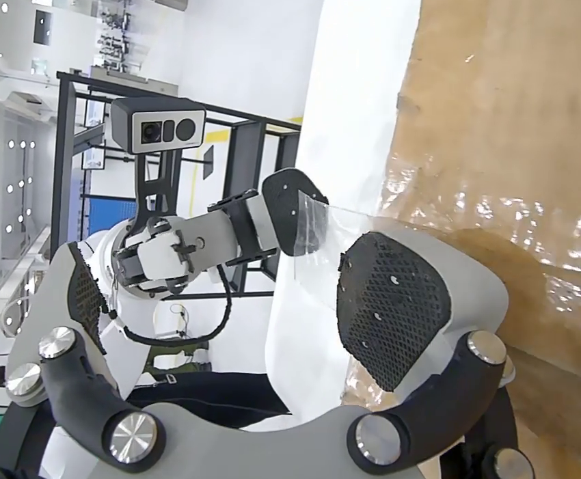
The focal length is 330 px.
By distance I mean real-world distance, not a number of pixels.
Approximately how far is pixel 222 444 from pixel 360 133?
1.114ft

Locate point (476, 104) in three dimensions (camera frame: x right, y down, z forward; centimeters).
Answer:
(14.1, -10.2, 24.4)

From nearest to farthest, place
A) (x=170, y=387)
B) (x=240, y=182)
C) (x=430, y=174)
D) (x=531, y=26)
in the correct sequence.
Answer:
(x=531, y=26) < (x=430, y=174) < (x=170, y=387) < (x=240, y=182)

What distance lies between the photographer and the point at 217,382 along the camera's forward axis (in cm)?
105.6

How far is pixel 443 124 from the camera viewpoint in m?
0.268

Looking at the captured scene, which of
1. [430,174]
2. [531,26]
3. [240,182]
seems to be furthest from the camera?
[240,182]

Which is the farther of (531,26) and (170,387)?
(170,387)

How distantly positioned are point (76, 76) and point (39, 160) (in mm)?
6061

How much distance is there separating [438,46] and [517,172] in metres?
0.132

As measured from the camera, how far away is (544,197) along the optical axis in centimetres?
20.8

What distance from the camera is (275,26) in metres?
1.946

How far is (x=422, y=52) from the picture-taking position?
0.284m

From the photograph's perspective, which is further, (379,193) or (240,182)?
(240,182)

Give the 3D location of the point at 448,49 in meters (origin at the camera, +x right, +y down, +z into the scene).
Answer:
(0.131, -0.158, 0.263)

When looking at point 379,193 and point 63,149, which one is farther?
point 63,149

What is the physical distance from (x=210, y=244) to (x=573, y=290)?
23.6 centimetres

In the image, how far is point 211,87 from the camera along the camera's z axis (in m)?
2.995

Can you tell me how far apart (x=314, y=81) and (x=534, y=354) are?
1.246 ft

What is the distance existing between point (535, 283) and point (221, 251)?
215 millimetres

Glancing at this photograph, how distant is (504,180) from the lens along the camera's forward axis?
0.753 ft

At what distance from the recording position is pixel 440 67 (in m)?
0.269

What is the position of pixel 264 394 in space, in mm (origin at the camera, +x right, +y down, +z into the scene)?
(-91, 487, 1052)

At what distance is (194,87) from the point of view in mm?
3493
